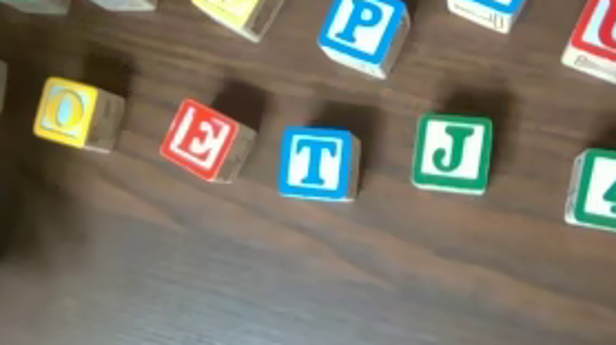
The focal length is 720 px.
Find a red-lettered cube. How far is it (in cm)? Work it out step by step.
Position in the image: (207, 144)
Opposite edges: (171, 125), (242, 161)
Apparent size = sqrt((242 - 171)**2 + (161 - 125)**2) = 80 px
Physical size ~ 3.7 cm
Depth = focal length * physical size / apparent size = 720 * 3.7 / 80 = 33.3 cm
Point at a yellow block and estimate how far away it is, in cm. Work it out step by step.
Position in the image: (69, 98)
Opposite edges: (57, 140), (74, 82)
Apparent size = sqrt((74 - 57)**2 + (140 - 82)**2) = 60 px
Physical size ~ 2.9 cm
Depth = focal length * physical size / apparent size = 720 * 2.9 / 60 = 34.8 cm
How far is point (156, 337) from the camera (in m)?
0.37
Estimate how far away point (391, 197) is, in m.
0.33
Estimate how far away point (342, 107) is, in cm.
34.1
